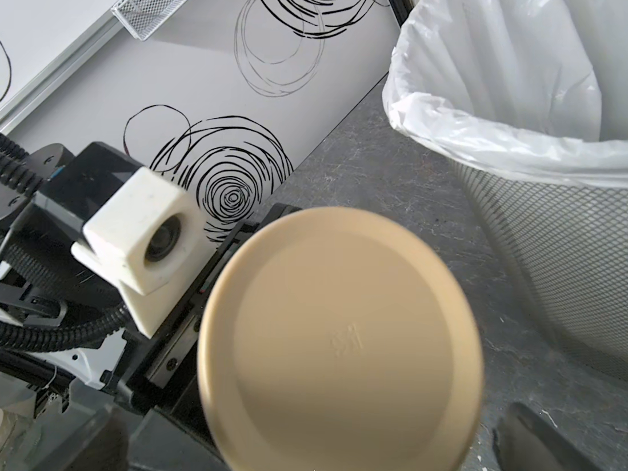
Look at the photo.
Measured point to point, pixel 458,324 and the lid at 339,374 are 3.6 cm apart.
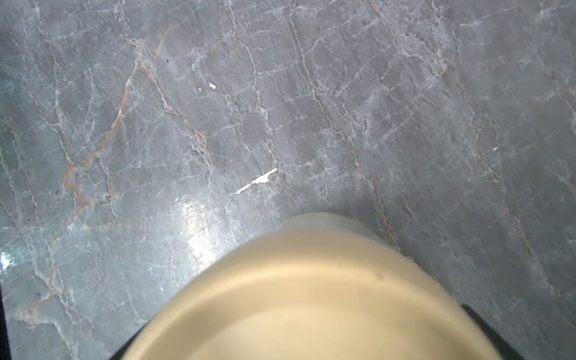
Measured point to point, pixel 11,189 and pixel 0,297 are 5.7 cm apart.
